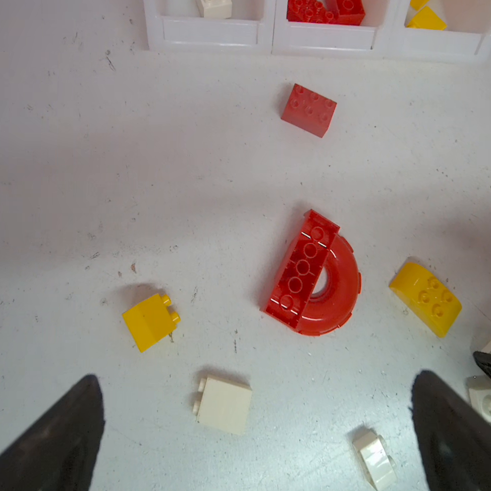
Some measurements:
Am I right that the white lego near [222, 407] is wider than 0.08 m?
no

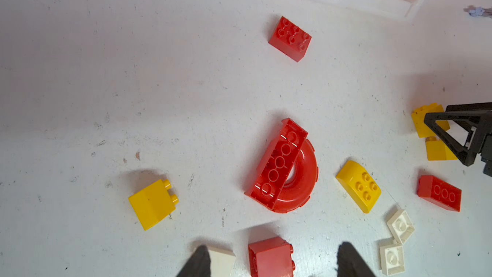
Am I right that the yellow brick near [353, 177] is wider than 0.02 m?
yes

